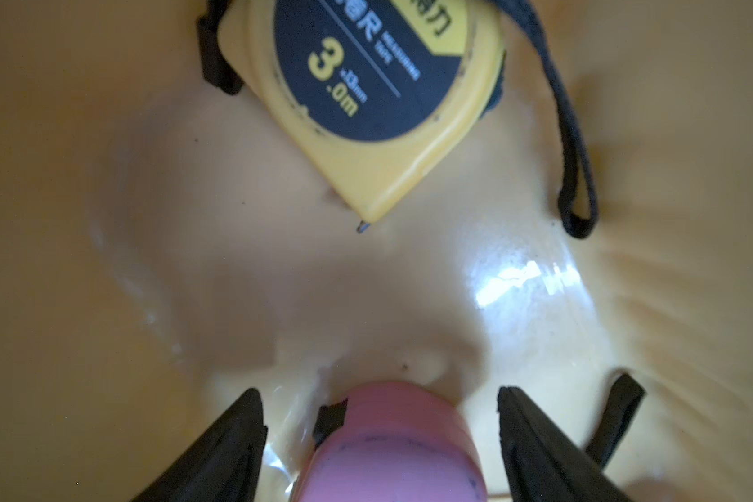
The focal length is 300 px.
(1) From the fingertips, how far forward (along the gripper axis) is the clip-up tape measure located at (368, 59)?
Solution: 0.6 centimeters.
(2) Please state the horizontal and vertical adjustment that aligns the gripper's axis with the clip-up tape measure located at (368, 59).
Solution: 0.2 centimeters to the left, 9.1 centimeters up.
